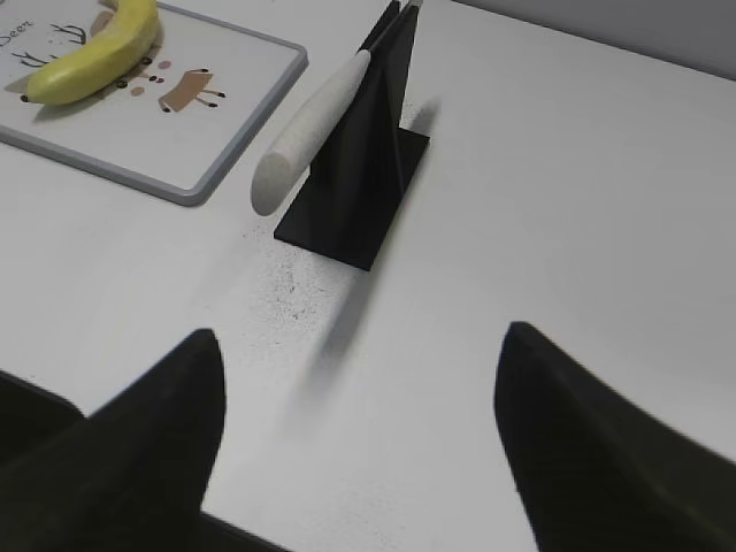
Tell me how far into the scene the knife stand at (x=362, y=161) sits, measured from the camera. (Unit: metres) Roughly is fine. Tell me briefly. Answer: The z-distance from the camera to the knife stand at (x=362, y=161) is 0.41 metres.
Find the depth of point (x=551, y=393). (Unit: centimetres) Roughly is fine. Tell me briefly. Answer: From the lens, point (x=551, y=393) is about 9 centimetres away.
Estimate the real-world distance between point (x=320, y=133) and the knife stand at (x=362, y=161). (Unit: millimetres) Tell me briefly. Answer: Point (x=320, y=133) and the knife stand at (x=362, y=161) sit about 115 millimetres from each other.
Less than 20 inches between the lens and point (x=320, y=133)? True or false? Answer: true
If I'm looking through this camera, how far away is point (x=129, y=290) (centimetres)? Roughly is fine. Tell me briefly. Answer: The estimated depth of point (x=129, y=290) from the camera is 39 centimetres.
